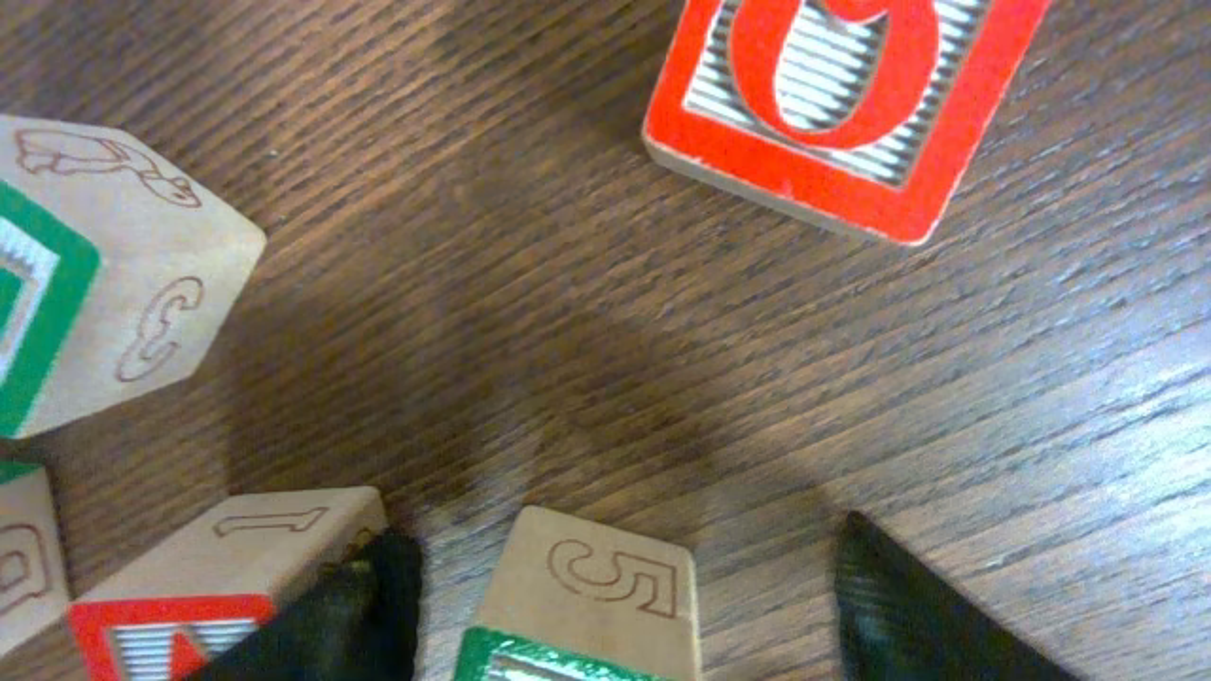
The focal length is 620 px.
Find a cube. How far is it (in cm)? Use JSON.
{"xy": [35, 596], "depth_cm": 11.4}
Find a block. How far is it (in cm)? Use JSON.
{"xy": [127, 248], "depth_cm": 7.7}
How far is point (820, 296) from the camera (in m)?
0.095
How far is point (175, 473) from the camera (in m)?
0.112
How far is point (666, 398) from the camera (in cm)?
10.0
